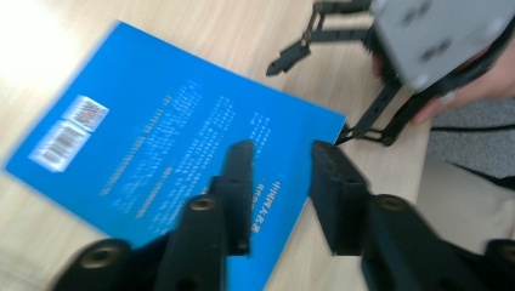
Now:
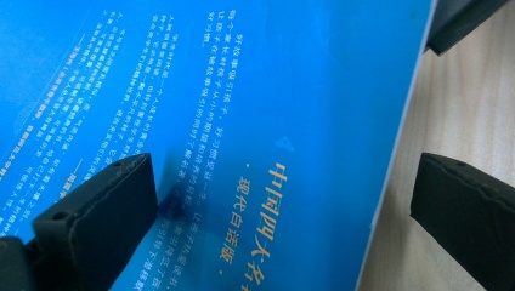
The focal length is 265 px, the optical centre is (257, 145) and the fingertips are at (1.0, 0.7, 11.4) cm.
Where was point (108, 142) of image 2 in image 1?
[190, 154]
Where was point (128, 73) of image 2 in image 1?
[202, 121]
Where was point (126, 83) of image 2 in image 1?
[201, 126]
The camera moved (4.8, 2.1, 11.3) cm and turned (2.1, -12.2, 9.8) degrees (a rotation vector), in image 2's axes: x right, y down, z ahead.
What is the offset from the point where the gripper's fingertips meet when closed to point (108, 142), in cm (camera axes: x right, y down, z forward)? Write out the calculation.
Same point in image 1: (190, 154)
Lens distortion: small
With the camera's turn undone = (190, 154) rotated by (-2.1, 12.2, -9.8) degrees = (251, 170)
Shift in x = 251 - 108 = 143 px
Pixels from centre = 251 - 257 = -6 px
Depth = (focal length * move right - pixels from centre * move ahead) / shift = (265 * 4.8 - (-6) * 11.3) / 143 = (1272 - (-67.8)) / 143 = 1339.8 / 143 = 9.4 cm
Right of the camera = (x - centre x) * depth / focal length = (108 - 257) * 9.4 / 265 = -5.3 cm
Down from the camera = (y - centre y) * depth / focal length = (142 - 145) * 9.4 / 265 = -0.1 cm
Offset = (right, down, depth) - fingertips = (-5.3, -0.1, 9.4) - (1.0, 0.7, 11.4) = (-6.3, -0.8, -2.0) cm
Between the fingers? no
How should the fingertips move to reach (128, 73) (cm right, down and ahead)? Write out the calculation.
Same point in image 1: (202, 121)
Lens distortion: small
With the camera's turn undone = (202, 121) rotated by (-2.1, 12.2, -9.8) degrees = (257, 136)
Shift in x = 257 - 128 = 129 px
Pixels from centre = 257 - 257 = 0 px
Depth = (focal length * move right - pixels from centre * move ahead) / shift = (265 * 4.8 - 0 * 11.3) / 129 = (1272 - 0) / 129 = 1272 / 129 = 9.9 cm
Right of the camera = (x - centre x) * depth / focal length = (128 - 257) * 9.9 / 265 = -4.8 cm
Down from the camera = (y - centre y) * depth / focal length = (73 - 145) * 9.9 / 265 = -2.7 cm
Offset = (right, down, depth) - fingertips = (-4.8, -2.7, 9.9) - (1.0, 0.7, 11.4) = (-5.8, -3.4, -1.5) cm
Between the fingers? no
